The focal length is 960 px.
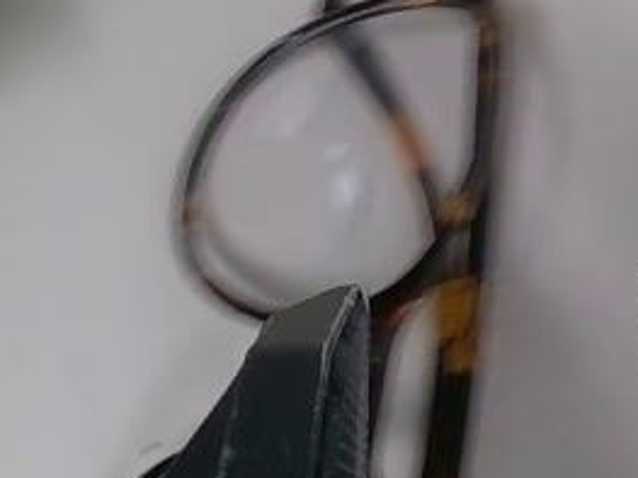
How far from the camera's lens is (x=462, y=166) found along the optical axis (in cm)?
15.6

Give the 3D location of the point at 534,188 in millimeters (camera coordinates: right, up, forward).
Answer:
(35, 8, 154)

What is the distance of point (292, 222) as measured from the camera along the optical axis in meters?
0.152

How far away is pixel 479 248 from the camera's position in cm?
14.9

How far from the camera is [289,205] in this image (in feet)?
0.501

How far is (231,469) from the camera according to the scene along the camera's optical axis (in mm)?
67

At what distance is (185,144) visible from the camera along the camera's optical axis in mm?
156

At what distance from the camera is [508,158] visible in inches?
6.15

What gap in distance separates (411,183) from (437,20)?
0.031m

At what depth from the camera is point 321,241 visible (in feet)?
0.495

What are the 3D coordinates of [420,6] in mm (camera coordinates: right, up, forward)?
(18, 40, 165)

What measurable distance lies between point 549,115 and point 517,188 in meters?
0.015

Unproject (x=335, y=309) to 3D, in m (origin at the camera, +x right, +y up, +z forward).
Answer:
(0.002, -0.006, 0.087)

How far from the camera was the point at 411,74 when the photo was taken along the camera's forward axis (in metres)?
0.161
